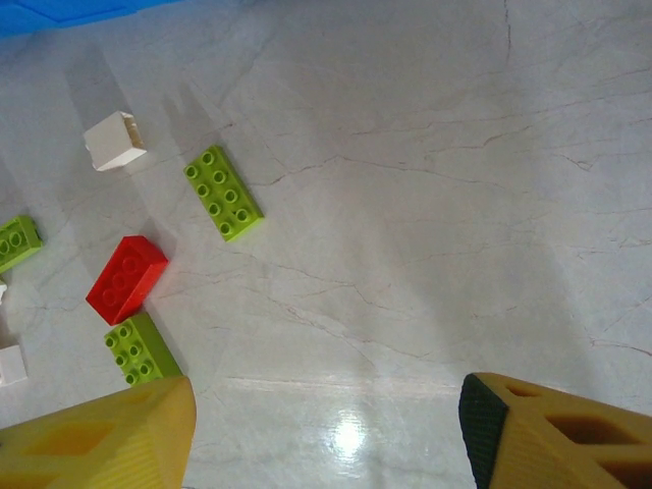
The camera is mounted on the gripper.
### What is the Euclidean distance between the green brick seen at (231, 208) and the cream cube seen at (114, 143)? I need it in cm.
10.7

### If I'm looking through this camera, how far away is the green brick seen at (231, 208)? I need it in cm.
27.9

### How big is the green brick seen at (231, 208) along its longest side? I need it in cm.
6.1

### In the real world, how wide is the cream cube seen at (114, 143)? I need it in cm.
4.0

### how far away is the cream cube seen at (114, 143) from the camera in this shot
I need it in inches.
11.7

